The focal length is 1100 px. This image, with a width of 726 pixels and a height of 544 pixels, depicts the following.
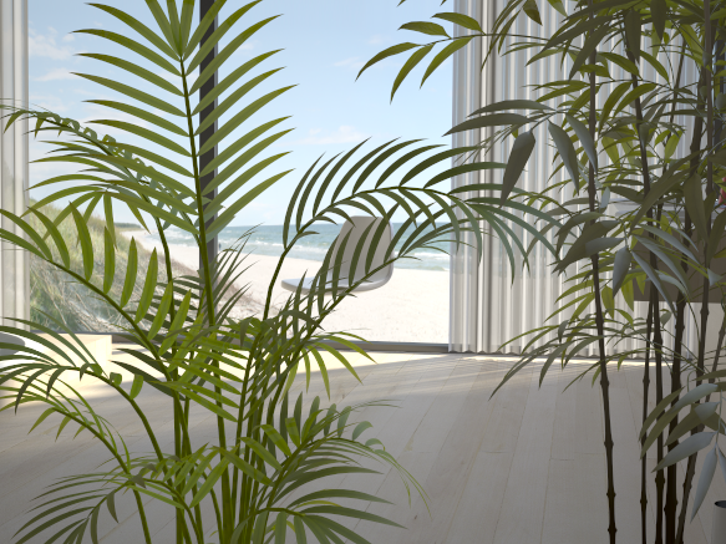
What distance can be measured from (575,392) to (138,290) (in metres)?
11.7

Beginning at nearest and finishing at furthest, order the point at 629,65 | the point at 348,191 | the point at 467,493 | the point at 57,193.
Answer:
the point at 629,65
the point at 57,193
the point at 467,493
the point at 348,191

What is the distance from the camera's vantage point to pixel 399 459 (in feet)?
11.3

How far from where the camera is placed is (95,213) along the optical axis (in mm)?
15103

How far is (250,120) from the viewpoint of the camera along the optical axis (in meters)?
15.5

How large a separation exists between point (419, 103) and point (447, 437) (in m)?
12.1

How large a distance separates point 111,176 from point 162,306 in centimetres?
1404

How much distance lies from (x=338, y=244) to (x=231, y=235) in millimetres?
10655

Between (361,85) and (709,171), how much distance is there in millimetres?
14367

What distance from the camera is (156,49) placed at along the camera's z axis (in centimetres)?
1515

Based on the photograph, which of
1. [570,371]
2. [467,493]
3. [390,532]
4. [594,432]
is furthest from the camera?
[570,371]

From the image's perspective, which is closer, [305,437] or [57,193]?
[305,437]

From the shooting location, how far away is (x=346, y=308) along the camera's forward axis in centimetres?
1586

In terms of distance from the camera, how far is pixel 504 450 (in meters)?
3.56

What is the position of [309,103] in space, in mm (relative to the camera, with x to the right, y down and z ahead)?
(-749, -2373, 15576)

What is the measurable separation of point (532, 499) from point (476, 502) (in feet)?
0.52

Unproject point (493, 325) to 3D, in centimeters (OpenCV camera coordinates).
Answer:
(62, 25, 518)

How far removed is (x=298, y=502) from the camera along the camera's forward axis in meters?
1.54

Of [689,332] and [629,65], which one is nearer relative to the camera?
[629,65]

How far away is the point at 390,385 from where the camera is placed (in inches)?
181

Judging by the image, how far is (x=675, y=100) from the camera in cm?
143

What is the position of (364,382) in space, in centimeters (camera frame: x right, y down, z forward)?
(1, 46, 465)

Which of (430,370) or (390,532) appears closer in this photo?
(390,532)
